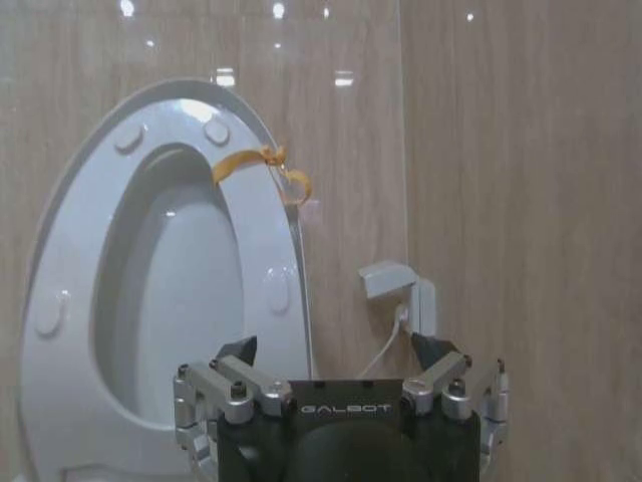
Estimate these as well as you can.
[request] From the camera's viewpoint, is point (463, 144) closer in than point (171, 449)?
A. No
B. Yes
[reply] A
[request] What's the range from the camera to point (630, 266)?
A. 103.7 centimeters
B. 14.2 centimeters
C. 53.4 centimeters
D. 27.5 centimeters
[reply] D
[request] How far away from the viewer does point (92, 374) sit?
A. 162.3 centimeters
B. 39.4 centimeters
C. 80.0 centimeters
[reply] B
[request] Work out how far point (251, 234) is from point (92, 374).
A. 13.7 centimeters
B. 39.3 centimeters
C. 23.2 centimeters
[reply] C
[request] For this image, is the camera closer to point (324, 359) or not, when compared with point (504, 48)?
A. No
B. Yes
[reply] A
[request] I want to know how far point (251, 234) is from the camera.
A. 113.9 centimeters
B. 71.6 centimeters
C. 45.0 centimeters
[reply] C
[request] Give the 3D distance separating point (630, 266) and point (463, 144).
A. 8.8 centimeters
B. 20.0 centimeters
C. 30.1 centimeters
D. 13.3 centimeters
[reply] C
